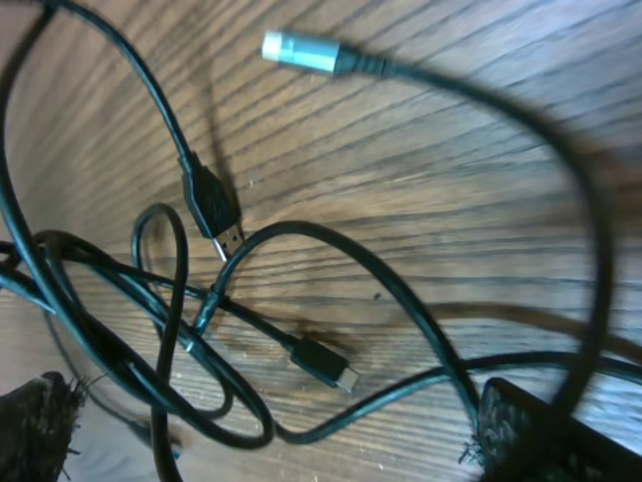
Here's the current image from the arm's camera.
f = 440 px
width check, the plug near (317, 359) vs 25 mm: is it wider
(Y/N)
N
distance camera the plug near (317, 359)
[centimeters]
17.5 cm
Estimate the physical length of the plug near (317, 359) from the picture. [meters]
0.029 m
